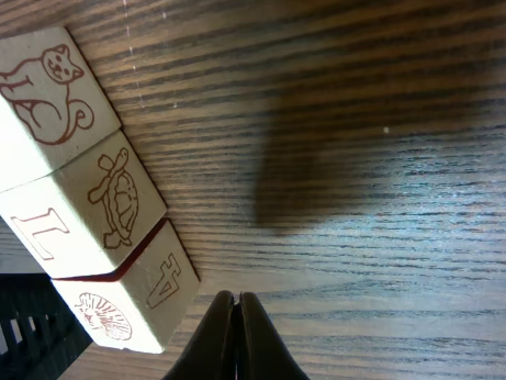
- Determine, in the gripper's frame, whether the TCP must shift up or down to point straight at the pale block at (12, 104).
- up
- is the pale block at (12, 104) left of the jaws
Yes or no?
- yes
